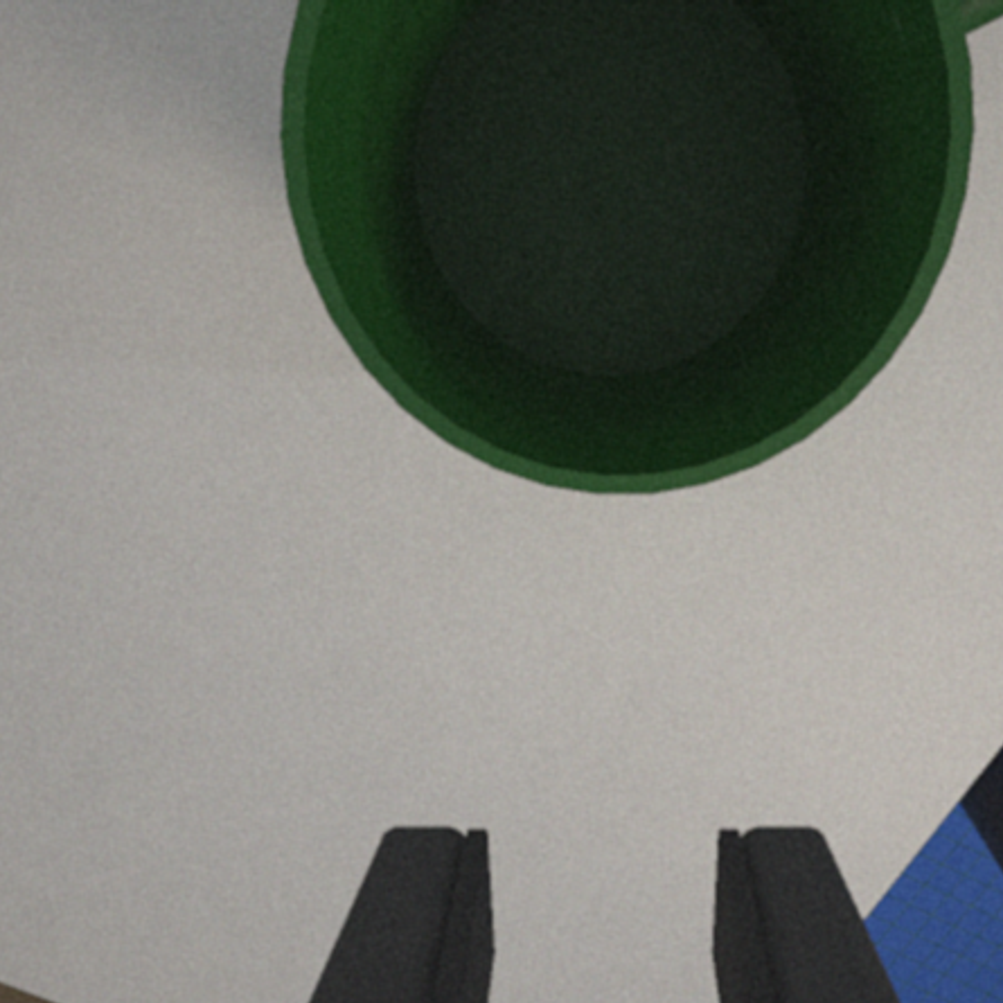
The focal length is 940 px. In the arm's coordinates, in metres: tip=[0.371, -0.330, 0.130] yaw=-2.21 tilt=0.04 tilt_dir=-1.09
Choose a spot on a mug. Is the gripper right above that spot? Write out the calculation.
Mug: pixel (627, 215)
Going straight down, the gripper lands at: (592, 504)
Gap right in the picture ≈ 0.008 m
Gap up in the picture ≈ 0.068 m
Picture right, in the arm's axes = (cos(yaw), sin(yaw)) = (cos(-2.21), sin(-2.21)) = (-0.597, -0.803)
Picture up, in the arm's axes = (-sin(yaw), cos(yaw)) = (0.803, -0.597)
Move = gap right × picture right + gap up × picture up = 0.008 × (-0.597, -0.803) + 0.068 × (0.803, -0.597) = (0.050, -0.047) m
Target = tip + move = (0.371, -0.330) + (0.050, -0.047) = (0.421, -0.377) m
Distance to move = √(0.050² + (-0.047)²) = 0.069 m
Lined up (within 0.02 m)? 0.069 ≥ 0.02, so no
